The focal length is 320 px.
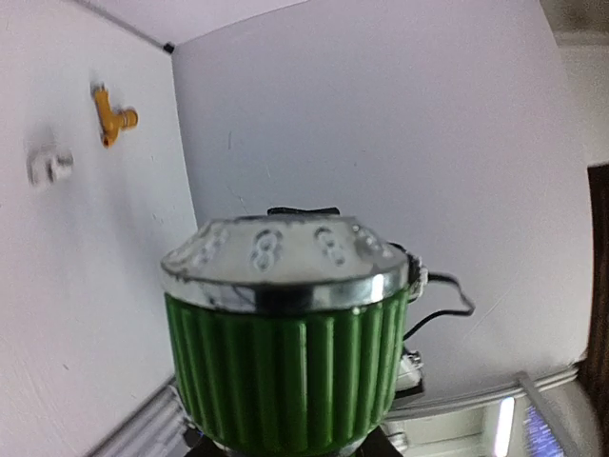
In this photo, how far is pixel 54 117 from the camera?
0.36 metres

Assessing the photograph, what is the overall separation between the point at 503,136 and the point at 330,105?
0.40 metres

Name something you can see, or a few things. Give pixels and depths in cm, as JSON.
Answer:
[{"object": "yellow faucet", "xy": [111, 114], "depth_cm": 46.4}]

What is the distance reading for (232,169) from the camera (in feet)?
2.44

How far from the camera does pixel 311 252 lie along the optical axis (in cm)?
5.6

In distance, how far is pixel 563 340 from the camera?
23.80 inches

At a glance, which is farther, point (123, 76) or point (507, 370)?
point (507, 370)

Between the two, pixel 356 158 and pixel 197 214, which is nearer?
pixel 356 158

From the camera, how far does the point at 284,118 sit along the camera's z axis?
0.71 metres

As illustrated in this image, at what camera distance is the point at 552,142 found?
572 millimetres

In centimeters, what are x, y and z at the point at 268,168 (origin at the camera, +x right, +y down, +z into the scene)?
(-6.3, -12.4, 72.5)

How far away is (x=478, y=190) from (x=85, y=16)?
2.825ft

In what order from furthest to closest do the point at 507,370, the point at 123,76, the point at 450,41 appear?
1. the point at 507,370
2. the point at 450,41
3. the point at 123,76

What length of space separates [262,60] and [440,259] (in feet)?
2.01

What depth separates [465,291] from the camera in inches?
25.84

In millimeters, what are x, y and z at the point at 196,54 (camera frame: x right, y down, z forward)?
(-259, -433, 734)

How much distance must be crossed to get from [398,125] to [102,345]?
68.7 cm

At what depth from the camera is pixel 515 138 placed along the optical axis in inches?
23.42
